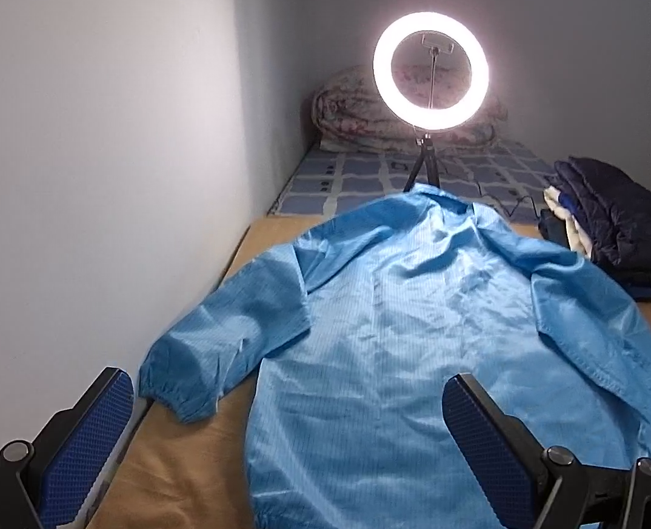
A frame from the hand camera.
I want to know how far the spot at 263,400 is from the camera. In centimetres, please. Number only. 40.1
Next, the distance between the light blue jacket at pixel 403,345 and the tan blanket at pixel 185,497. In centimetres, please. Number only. 33.3
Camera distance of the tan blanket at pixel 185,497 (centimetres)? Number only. 30.2
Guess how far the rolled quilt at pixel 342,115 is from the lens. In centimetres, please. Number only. 129.6
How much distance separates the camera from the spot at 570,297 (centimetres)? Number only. 52.9
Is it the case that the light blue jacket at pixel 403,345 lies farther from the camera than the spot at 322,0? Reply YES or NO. NO
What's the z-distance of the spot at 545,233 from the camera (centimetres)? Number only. 72.7
